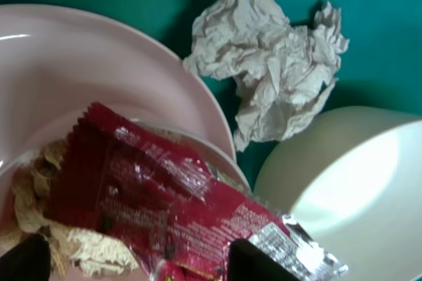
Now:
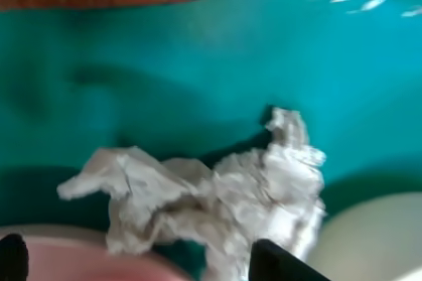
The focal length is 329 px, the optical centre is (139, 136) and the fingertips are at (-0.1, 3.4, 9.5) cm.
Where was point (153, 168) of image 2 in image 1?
out of view
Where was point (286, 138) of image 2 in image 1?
[329, 24]
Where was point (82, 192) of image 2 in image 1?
out of view
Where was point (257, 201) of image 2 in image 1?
[304, 58]
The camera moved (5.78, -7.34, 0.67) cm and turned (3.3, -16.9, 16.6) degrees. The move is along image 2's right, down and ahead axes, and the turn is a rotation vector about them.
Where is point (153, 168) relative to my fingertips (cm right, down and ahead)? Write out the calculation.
In image 1: out of view, so can't triangulate
Depth ~ 10.1 cm
Right of the camera = (x - centre x) * depth / focal length = (153 - 139) * 10.1 / 329 = 0.4 cm
Down from the camera = (y - centre y) * depth / focal length = (168 - 136) * 10.1 / 329 = 1.0 cm
From the fingertips = (right, down, depth) - fingertips = (0.4, 1.0, 10.1) - (-0.1, 3.4, 9.5) = (0.5, -2.4, 0.6) cm
Would closing now pinch that exact spot? no
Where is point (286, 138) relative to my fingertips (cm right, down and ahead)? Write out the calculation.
In image 1: (329, 24)
Lens distortion: small
Corrected for the turn = (329, 24) rotated by (-3.3, 16.9, -16.6) degrees = (429, -54)
Parallax in y = -54 - 138 = -192 px
Pixels from centre = -54 - 136 = -190 px
Depth = (focal length * move down - pixels from centre * move ahead) / parallax = (329 * (-7.34) - (-190) * 0.67) / (-192) = (-2414.86 - (-127.3)) / (-192) = -2287.56 / (-192) = 11.9 cm
Right of the camera = (x - centre x) * depth / focal length = (286 - 139) * 11.9 / 329 = 5.3 cm
Down from the camera = (y - centre y) * depth / focal length = (138 - 136) * 11.9 / 329 = 0.1 cm
From the fingertips = (right, down, depth) - fingertips = (5.3, 0.1, 11.9) - (-0.1, 3.4, 9.5) = (5.4, -3.3, 2.4) cm
Would closing now pinch that exact spot? no
